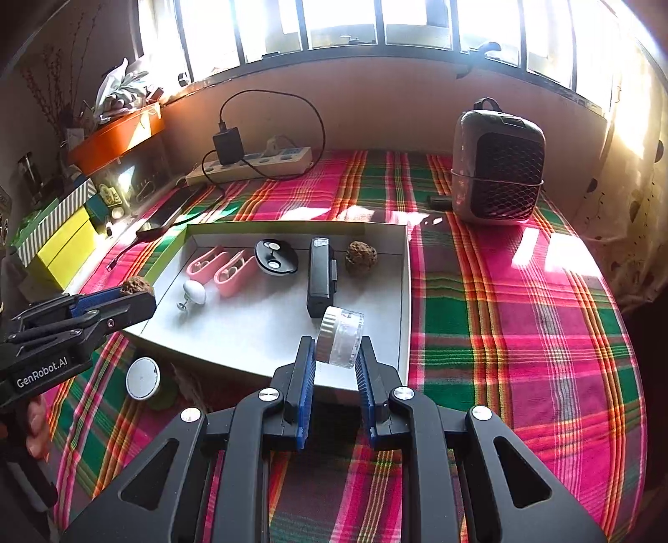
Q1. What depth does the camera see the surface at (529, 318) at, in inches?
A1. Roughly 6.8 in.

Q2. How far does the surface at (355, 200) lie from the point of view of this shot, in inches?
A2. About 12.4 in from the camera.

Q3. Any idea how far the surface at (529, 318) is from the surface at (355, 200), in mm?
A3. approx 241 mm

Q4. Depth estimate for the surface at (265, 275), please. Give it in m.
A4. 0.236 m.

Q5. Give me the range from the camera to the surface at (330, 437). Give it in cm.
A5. About 13.6 cm.

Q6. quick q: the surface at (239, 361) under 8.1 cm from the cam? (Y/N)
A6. N

